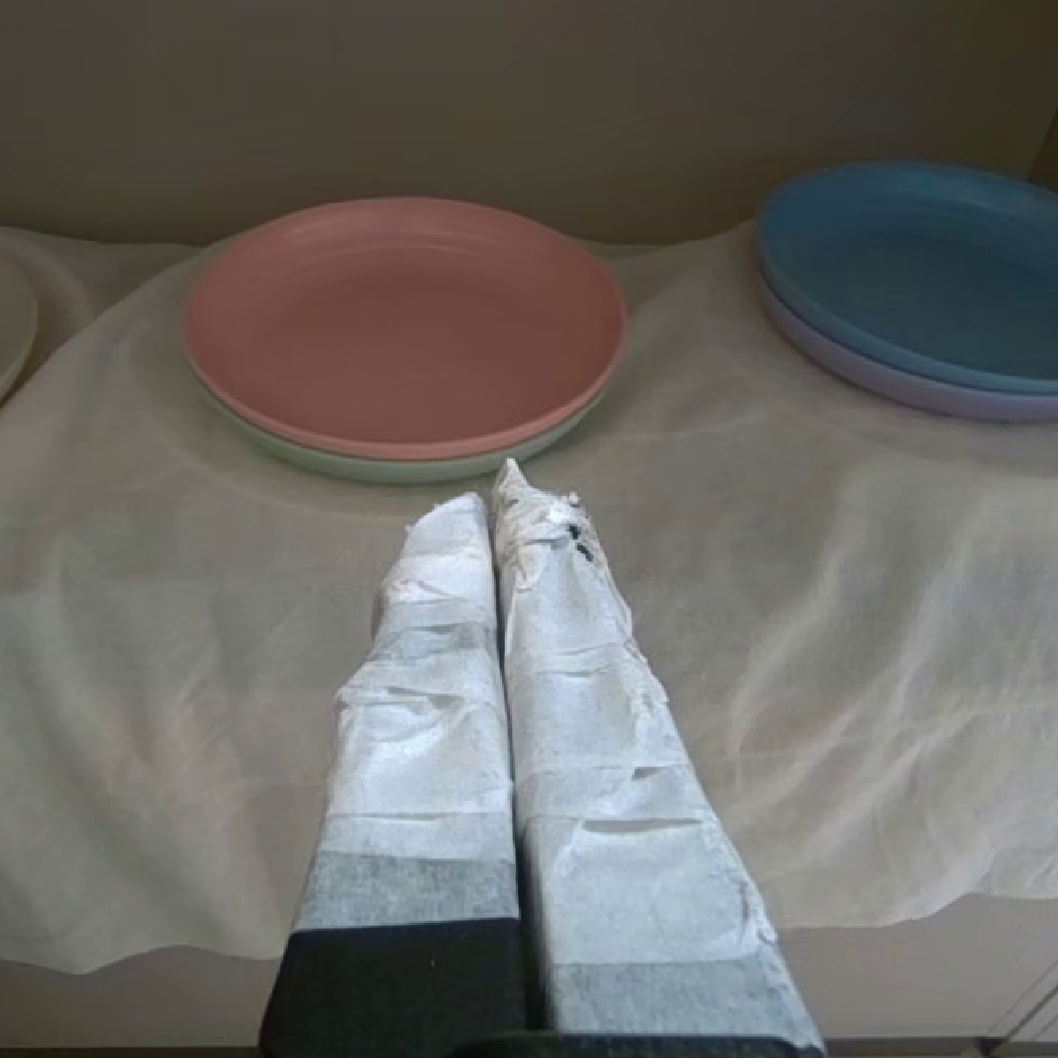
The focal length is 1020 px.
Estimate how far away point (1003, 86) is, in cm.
59.4
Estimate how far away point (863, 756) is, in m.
0.44
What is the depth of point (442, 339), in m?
0.47
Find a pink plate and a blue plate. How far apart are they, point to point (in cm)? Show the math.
Pink plate: at (399, 320), depth ≈ 48.8 cm
Blue plate: at (957, 272), depth ≈ 51.6 cm
Difference across the image ≈ 28.6 cm
Depth difference = 51.6 - 48.8 = 2.8 cm
Total distance = sqrt(difference across the image^2 + depth difference^2) = sqrt(28.6^2 + 2.8^2) = 28.7 cm
